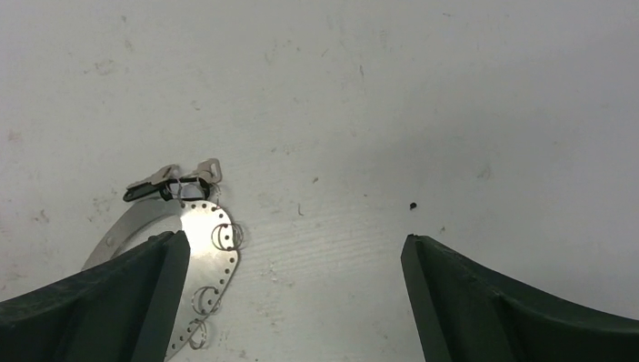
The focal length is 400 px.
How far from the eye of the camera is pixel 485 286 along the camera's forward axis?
9.1 cm

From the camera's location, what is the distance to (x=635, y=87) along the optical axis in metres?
0.30

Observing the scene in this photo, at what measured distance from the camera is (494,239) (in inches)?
11.58

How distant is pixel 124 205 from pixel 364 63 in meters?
0.25

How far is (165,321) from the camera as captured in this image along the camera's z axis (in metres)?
0.12

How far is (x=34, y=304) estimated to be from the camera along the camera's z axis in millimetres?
76

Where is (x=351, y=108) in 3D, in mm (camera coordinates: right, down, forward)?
(26, -61, 336)

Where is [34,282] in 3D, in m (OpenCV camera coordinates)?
(-0.268, 0.095, 0.353)

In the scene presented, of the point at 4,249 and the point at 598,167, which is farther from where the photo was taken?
the point at 4,249

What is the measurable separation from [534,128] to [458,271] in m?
0.25

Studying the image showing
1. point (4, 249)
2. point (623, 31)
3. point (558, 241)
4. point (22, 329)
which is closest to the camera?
point (22, 329)

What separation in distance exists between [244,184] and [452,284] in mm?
256

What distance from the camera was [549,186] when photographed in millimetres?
296

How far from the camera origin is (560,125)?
30.4 centimetres

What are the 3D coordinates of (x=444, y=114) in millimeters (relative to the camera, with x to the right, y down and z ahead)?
(100, -53, 321)

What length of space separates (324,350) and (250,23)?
0.970ft

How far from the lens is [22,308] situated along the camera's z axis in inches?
2.82

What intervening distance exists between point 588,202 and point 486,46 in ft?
0.47

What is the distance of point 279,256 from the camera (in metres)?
0.32

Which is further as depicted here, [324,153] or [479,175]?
[324,153]

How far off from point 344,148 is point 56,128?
0.29m

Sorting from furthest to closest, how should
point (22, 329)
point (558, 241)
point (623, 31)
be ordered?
1. point (623, 31)
2. point (558, 241)
3. point (22, 329)
